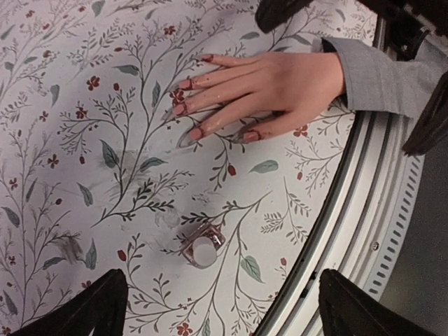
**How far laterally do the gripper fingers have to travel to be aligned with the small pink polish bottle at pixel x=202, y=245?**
Left 14 mm.

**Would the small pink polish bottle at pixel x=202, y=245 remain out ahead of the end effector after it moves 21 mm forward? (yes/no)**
Yes.

